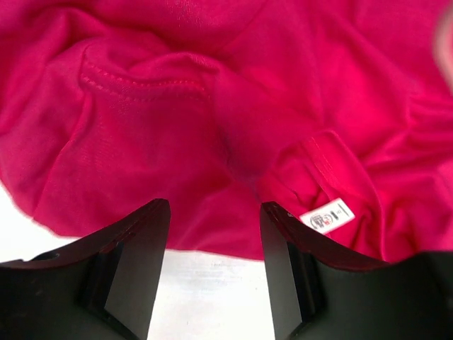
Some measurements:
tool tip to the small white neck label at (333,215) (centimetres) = 9.8
